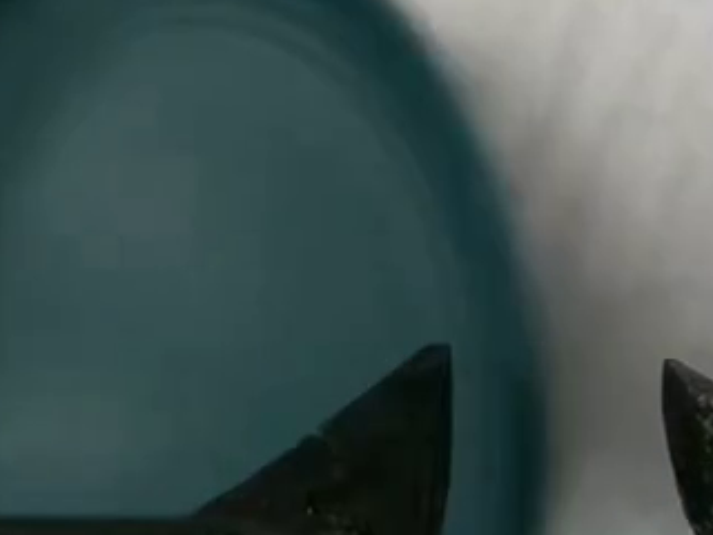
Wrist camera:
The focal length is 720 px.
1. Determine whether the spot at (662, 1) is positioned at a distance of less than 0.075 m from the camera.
No
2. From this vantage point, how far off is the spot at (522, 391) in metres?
0.130
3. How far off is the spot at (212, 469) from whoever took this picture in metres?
0.159
